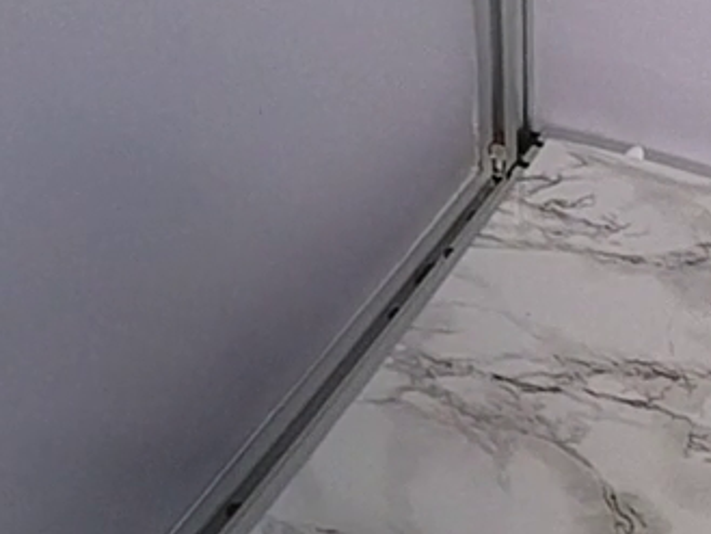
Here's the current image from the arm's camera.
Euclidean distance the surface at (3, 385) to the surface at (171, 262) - 0.084 m
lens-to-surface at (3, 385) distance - 0.222 m
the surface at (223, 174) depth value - 0.294 m
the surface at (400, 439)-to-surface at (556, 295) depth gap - 0.056 m
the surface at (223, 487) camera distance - 0.336 m
